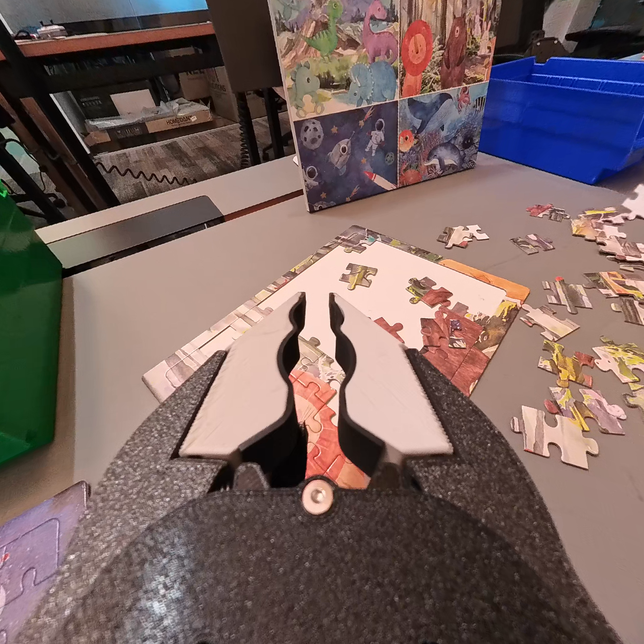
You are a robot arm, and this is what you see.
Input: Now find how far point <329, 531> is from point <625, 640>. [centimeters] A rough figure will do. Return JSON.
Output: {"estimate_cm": 19}
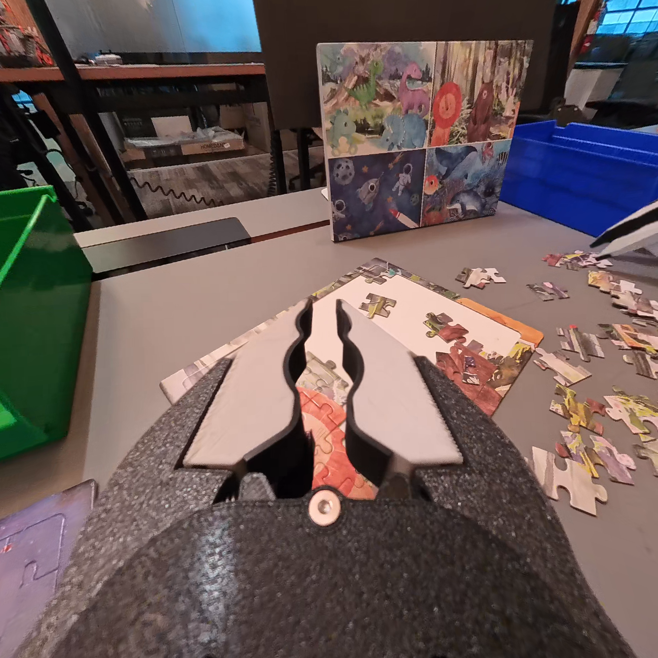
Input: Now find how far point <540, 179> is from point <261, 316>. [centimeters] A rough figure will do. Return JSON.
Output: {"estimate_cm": 51}
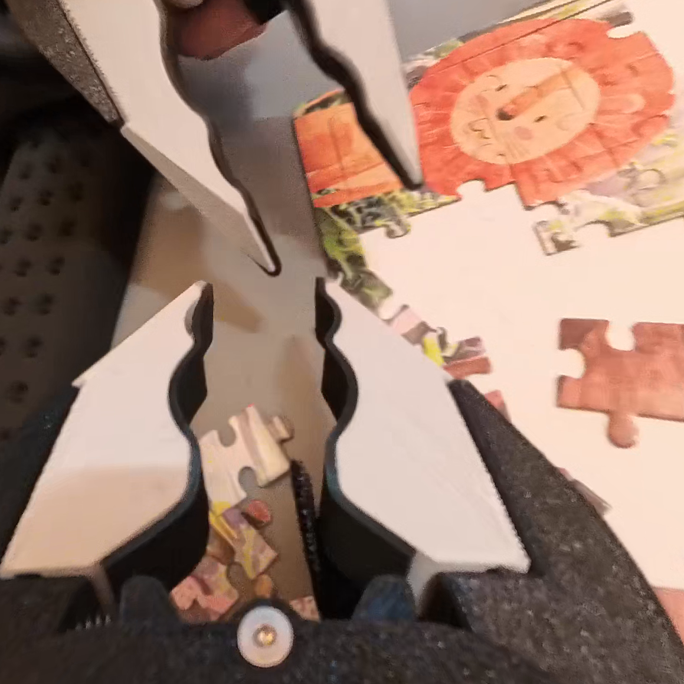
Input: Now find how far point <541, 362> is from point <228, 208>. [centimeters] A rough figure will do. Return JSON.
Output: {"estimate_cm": 12}
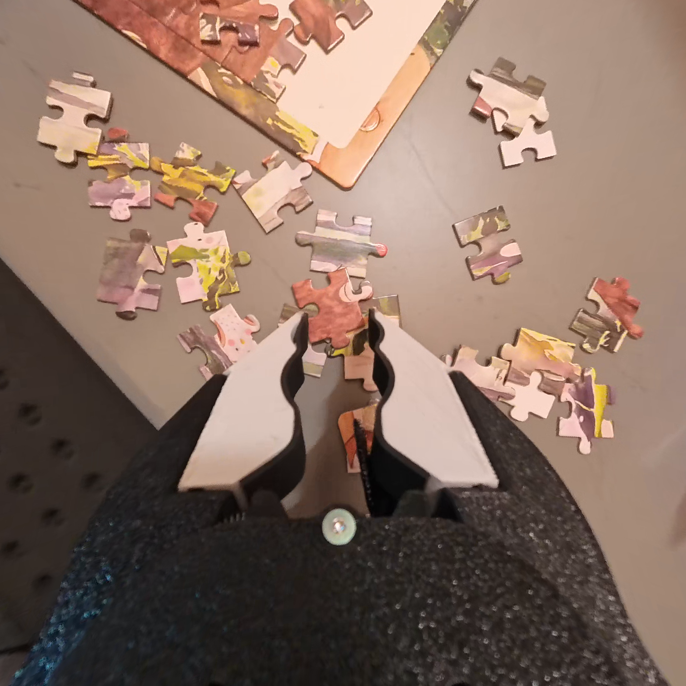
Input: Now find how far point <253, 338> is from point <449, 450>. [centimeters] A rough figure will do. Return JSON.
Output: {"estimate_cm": 12}
